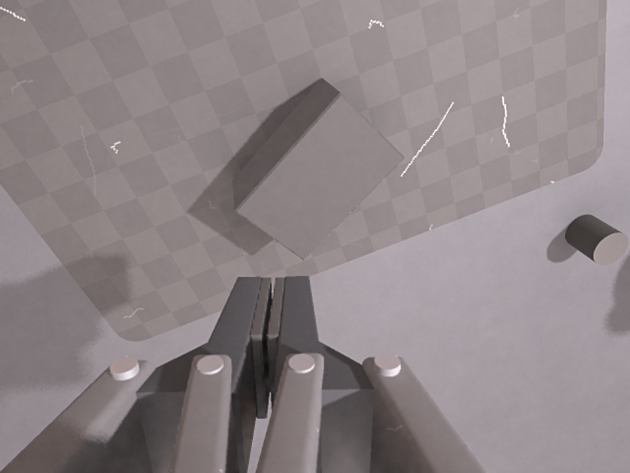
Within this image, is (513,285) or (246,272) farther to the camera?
(513,285)

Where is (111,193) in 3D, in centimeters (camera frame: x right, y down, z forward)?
(-9.1, -1.9, 19.6)

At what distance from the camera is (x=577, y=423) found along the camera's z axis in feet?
1.158

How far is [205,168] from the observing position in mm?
199

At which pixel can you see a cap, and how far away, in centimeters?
[597,239], 23.5 centimeters

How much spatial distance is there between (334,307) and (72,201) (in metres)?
0.143

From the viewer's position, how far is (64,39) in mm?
166

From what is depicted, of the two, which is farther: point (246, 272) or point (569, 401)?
point (569, 401)

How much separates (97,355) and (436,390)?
0.215 m

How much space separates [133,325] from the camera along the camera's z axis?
23.1cm

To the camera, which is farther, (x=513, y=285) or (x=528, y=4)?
(x=513, y=285)

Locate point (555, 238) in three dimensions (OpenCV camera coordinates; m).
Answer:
(0.141, 0.001, 0.257)

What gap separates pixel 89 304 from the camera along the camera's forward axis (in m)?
0.221

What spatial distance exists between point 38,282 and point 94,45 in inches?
4.50

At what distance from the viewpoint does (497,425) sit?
334 mm

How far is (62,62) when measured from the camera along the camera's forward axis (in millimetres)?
169

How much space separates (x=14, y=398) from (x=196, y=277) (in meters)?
0.125

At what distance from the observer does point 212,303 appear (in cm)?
23.4
